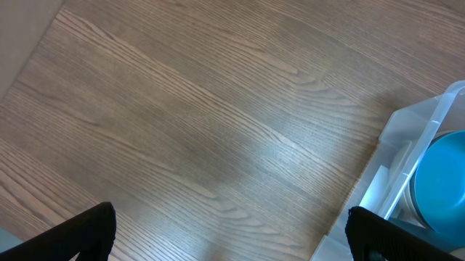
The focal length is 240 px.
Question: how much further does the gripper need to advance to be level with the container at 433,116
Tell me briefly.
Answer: 22.1 cm.

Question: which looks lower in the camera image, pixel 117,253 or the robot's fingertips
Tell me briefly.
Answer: In the camera image, pixel 117,253 appears lower than the robot's fingertips.

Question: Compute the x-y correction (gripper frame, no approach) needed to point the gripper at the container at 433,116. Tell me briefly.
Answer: Move 26.9 cm to the right and 4.8 cm down.

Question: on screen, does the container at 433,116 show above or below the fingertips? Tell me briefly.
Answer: In the picture, the container at 433,116 is above the fingertips.

